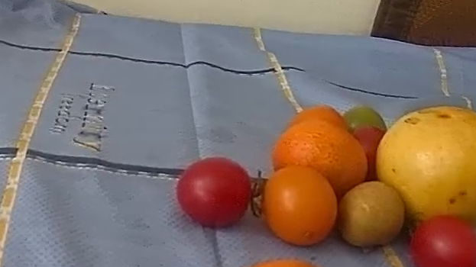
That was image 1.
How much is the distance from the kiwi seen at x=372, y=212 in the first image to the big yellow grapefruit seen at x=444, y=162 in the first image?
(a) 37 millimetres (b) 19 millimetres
(a)
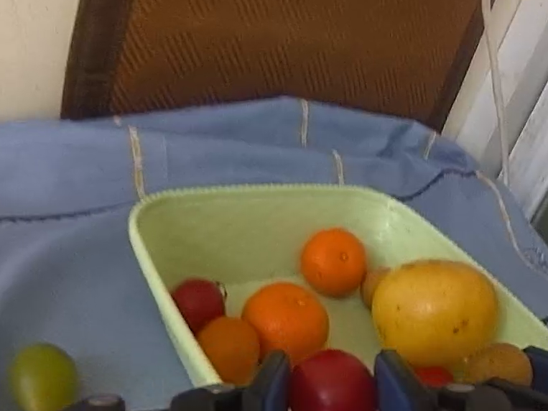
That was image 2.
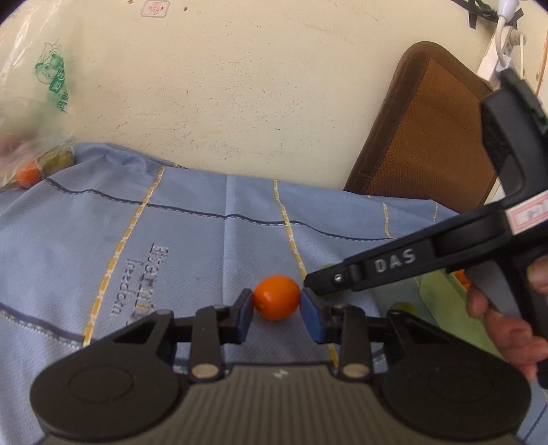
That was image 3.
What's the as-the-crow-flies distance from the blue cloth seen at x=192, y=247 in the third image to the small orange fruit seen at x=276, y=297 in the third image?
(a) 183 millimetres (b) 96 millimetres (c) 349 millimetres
(b)
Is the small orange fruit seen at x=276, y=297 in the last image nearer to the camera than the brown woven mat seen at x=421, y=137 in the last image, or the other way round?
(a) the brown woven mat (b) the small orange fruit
(b)
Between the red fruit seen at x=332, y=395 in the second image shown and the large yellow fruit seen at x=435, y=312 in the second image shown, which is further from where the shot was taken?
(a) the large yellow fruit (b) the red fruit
(a)
